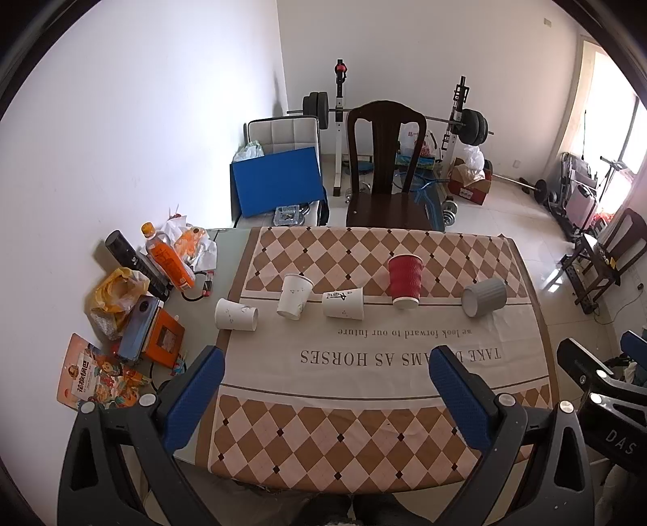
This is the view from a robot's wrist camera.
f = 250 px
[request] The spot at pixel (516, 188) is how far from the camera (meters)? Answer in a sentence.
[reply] The distance between the lens and the spot at pixel (516, 188) is 2.19 m.
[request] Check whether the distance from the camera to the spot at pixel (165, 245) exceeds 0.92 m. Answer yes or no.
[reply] no
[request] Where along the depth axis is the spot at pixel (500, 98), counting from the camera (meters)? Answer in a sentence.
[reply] The estimated depth of the spot at pixel (500, 98) from the camera is 1.49 m.
